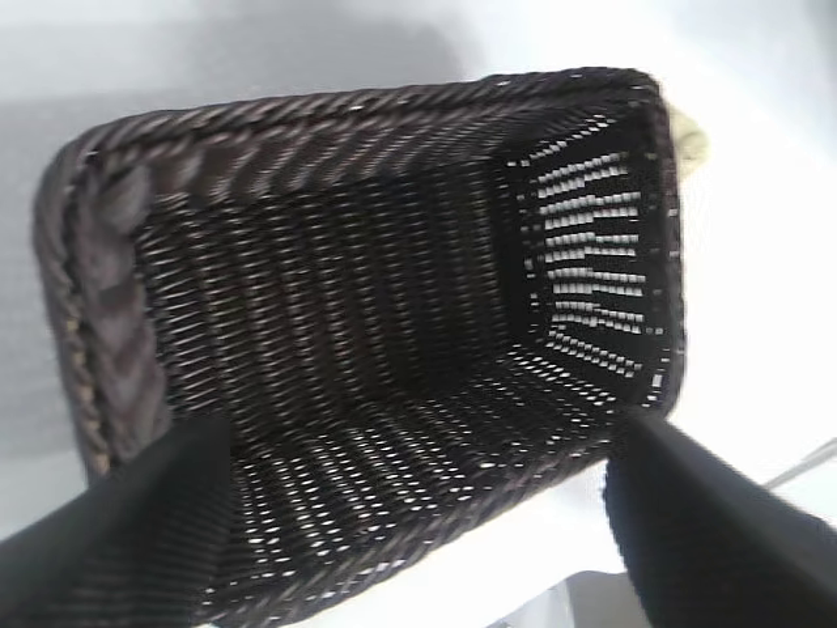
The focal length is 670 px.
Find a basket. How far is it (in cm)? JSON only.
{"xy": [413, 284], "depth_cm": 38.7}
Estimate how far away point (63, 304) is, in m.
0.220
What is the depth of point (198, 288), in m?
0.327
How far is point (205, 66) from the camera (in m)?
0.333
